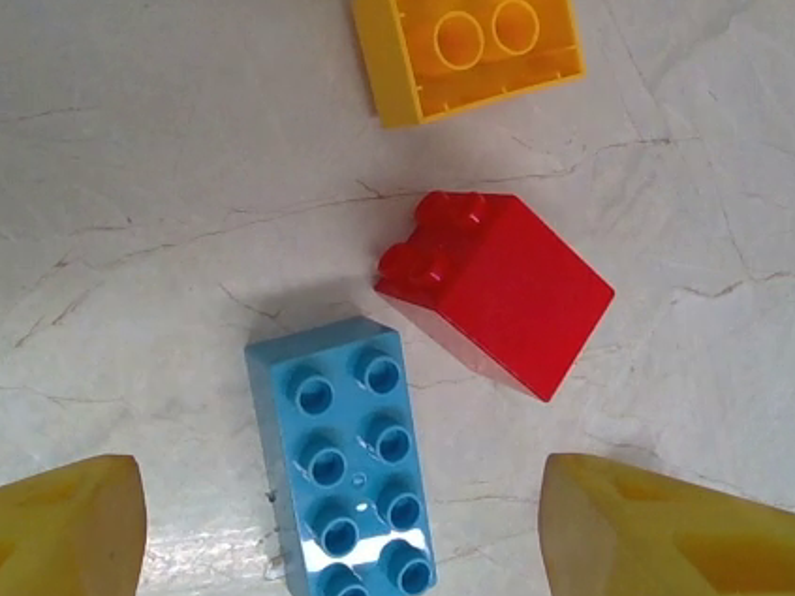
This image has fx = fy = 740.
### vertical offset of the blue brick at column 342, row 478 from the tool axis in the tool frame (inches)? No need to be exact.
down: 2

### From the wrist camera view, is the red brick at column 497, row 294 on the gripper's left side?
no

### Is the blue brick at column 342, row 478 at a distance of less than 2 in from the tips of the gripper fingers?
no

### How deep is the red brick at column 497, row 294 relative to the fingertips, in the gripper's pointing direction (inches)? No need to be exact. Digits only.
3

